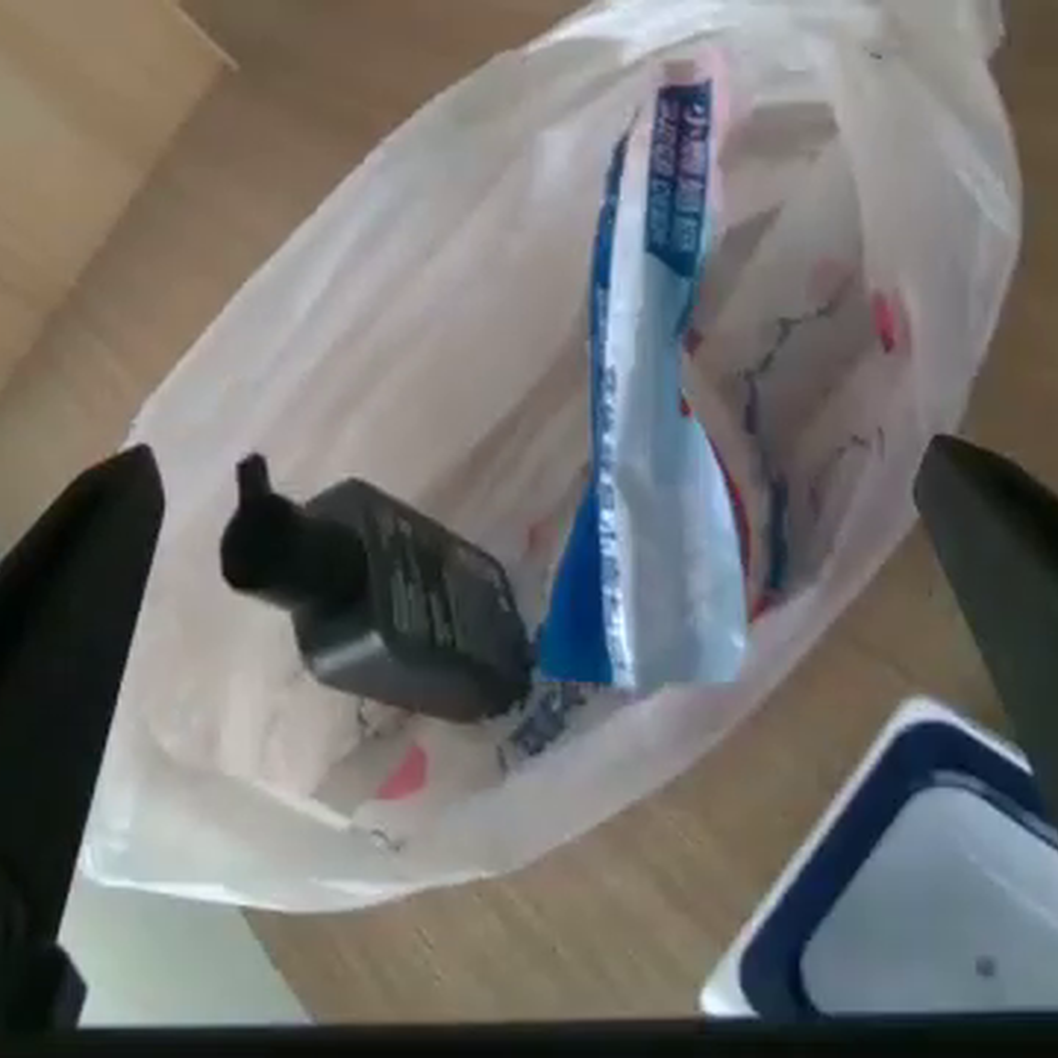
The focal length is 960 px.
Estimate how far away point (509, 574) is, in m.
0.383
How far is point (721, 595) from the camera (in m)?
0.208
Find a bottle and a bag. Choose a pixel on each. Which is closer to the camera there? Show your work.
Bottle: pixel (389, 589), depth ≈ 29.7 cm
Bag: pixel (383, 368), depth ≈ 35.5 cm
Depths: 29.7 < 35.5
Closer: bottle
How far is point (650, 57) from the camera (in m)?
0.314
